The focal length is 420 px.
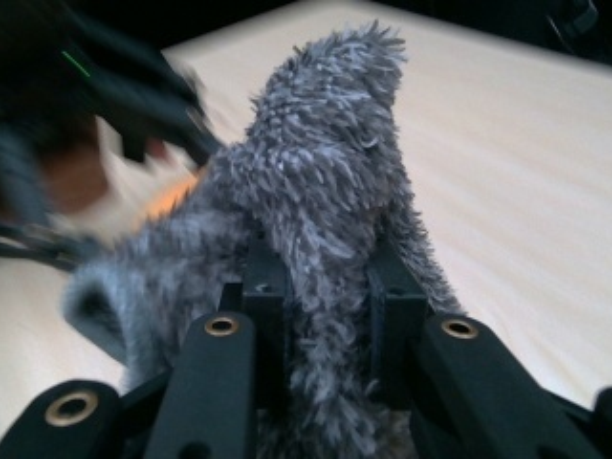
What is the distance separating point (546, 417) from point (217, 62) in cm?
54.3

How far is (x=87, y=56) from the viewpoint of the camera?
0.168 meters

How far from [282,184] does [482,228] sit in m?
0.249

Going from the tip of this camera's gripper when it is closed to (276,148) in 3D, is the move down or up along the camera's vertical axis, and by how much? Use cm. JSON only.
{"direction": "up", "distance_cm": 2.4}

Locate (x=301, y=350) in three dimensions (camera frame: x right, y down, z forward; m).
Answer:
(-0.001, 0.023, 0.079)

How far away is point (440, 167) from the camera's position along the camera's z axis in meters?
0.349

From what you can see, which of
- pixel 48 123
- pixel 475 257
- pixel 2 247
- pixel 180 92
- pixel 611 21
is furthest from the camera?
pixel 611 21

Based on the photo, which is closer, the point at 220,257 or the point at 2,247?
the point at 220,257

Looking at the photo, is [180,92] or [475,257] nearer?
[180,92]

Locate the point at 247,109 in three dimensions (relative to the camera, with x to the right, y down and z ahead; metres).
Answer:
(-0.061, -0.124, 0.429)

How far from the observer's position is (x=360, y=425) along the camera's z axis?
7.6 centimetres

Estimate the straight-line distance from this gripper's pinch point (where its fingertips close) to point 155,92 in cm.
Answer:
11.4

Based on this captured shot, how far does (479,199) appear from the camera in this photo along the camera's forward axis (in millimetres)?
320

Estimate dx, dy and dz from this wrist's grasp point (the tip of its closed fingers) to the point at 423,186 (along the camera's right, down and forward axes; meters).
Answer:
(0.091, -0.040, 0.220)

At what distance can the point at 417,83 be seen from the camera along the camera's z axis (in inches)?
17.79

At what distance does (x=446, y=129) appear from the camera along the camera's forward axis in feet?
1.270

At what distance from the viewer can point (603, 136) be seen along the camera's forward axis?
37.1 centimetres

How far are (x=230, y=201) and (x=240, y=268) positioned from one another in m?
0.015

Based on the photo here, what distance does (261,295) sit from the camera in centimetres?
7.3

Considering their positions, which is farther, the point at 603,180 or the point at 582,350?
the point at 603,180

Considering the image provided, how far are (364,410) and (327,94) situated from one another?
63 millimetres

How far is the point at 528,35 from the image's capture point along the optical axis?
150.3 centimetres

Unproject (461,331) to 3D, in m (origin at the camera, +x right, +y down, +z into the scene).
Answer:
(0.026, 0.017, 0.071)

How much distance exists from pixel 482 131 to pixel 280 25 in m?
0.356

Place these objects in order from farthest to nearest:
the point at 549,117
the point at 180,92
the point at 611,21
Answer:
1. the point at 611,21
2. the point at 549,117
3. the point at 180,92

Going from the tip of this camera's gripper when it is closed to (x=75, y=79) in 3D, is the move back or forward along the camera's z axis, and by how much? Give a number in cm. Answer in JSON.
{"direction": "forward", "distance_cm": 4.4}

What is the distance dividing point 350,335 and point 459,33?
56.5cm
